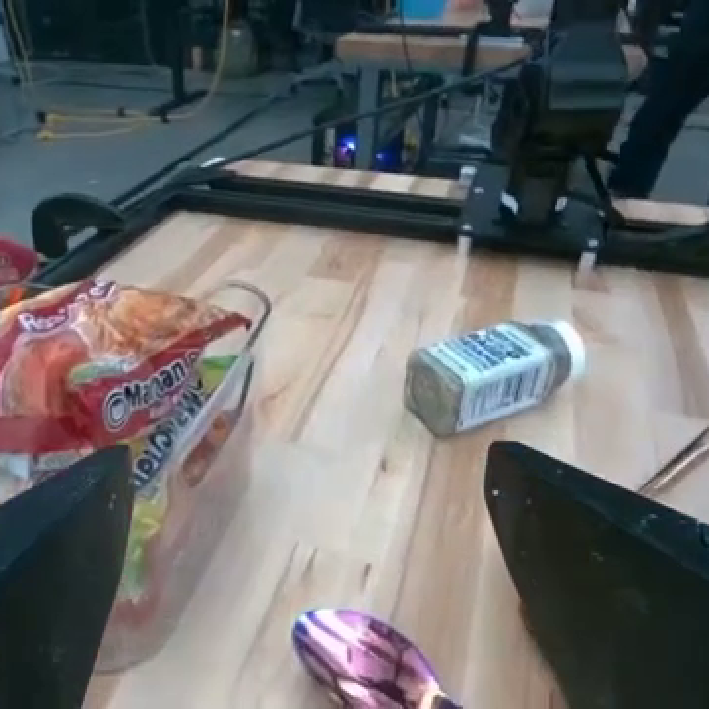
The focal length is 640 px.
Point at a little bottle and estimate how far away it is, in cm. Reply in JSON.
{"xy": [491, 375], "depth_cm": 37.0}
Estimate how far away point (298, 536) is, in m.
0.326
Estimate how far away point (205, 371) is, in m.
0.321
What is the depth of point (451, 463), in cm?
36.6
